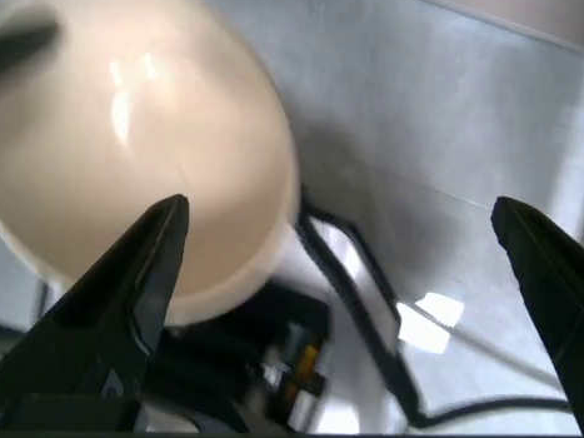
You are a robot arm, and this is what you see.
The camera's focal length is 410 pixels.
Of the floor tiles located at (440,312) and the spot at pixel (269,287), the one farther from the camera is the floor tiles located at (440,312).
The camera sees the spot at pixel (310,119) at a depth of 71.0 cm.
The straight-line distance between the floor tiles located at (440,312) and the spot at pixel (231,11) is 64.0 cm.
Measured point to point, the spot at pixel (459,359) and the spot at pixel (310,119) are 51.1 cm apart.
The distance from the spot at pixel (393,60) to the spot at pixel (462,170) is 21.4 cm.
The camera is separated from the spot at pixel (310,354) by 54.3 cm.
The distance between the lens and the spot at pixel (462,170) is 67.0 cm.
